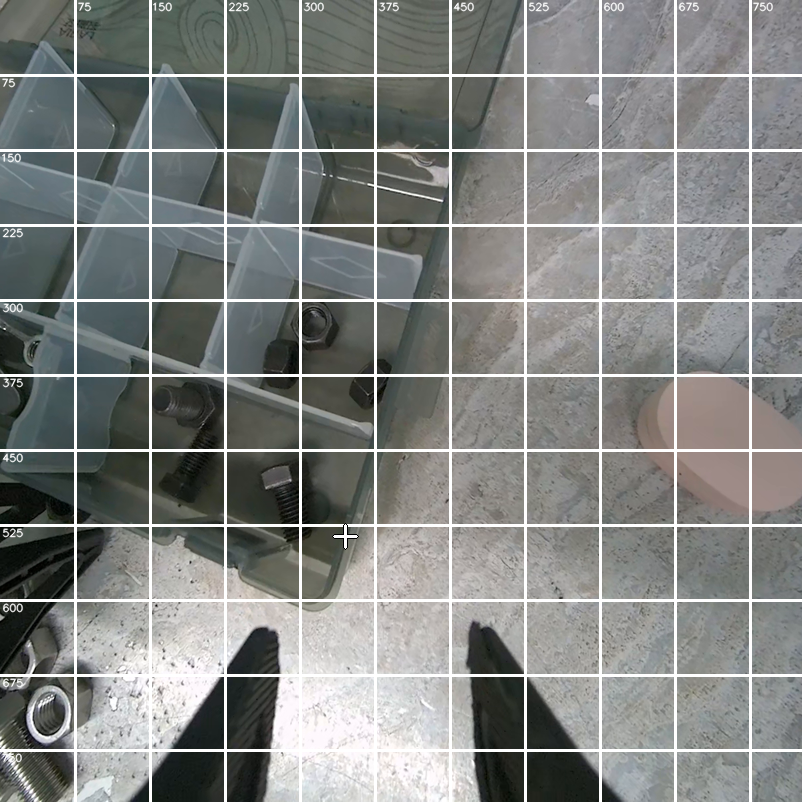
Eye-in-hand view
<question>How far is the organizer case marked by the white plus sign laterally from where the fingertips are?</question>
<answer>Left 0.7 centimetres</answer>
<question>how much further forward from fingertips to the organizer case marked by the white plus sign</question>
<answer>Around 6.8 centimetres</answer>
